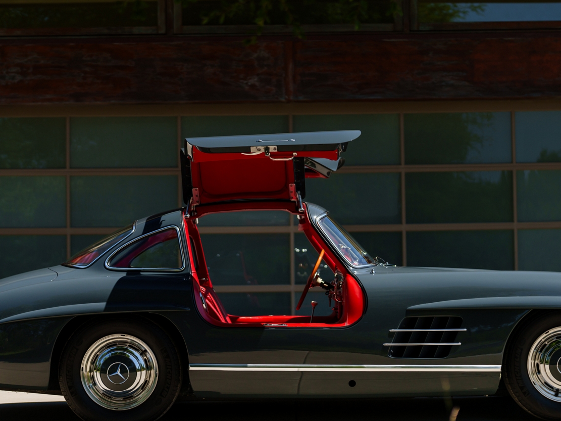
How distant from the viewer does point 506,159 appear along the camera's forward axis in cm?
926

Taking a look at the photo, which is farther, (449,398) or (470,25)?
(470,25)

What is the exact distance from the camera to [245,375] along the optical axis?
543cm

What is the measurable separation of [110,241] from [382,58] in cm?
443

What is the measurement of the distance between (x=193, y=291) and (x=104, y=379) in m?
0.81

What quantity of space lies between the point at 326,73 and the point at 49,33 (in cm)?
315

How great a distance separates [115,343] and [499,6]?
6.07m

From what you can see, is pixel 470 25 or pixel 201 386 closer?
pixel 201 386

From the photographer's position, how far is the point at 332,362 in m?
5.41

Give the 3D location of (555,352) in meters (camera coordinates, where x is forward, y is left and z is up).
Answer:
(5.42, -1.83, -0.94)

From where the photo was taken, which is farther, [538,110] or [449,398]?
[538,110]

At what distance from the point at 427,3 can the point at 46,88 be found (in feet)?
14.4

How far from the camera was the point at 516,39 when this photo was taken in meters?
9.10

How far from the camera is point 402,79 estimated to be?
9123 mm

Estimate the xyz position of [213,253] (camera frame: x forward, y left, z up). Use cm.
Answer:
(915, 74, -48)

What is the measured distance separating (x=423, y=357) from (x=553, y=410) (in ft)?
3.09

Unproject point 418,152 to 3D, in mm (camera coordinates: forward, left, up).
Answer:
(9276, -1567, 654)

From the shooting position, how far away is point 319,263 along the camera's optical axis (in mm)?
6270

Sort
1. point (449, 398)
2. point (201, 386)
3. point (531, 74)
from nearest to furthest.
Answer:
point (201, 386) → point (449, 398) → point (531, 74)

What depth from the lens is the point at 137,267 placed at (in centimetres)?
578

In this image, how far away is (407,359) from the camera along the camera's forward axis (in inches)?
212

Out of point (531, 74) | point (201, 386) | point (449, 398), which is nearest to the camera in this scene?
point (201, 386)

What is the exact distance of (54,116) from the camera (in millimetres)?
9367
